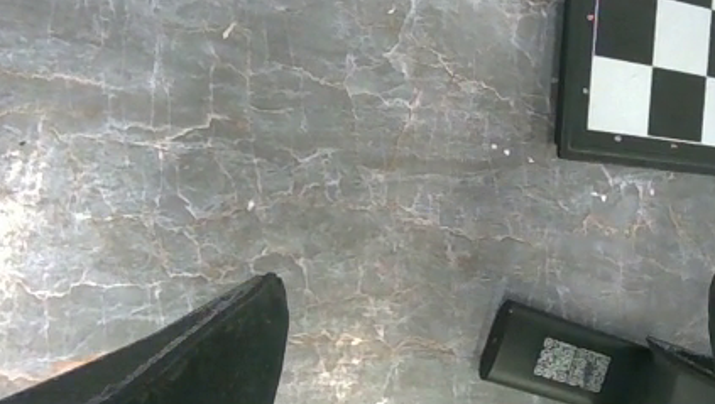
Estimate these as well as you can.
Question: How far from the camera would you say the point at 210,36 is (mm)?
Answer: The range from the camera to the point at 210,36 is 313 mm.

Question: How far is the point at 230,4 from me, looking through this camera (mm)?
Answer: Relative to the camera, the point at 230,4 sits at a depth of 315 mm.

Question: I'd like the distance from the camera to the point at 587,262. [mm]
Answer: Along the camera's viewing axis, the point at 587,262 is 362 mm out.

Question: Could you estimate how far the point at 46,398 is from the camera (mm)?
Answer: From the look of it, the point at 46,398 is 97 mm from the camera.

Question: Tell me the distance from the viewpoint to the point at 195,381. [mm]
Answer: In camera coordinates, the point at 195,381 has a depth of 112 mm.

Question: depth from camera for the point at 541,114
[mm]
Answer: The distance between the camera and the point at 541,114 comes out to 353 mm.

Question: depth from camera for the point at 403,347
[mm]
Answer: The point at 403,347 appears at a camera distance of 338 mm.

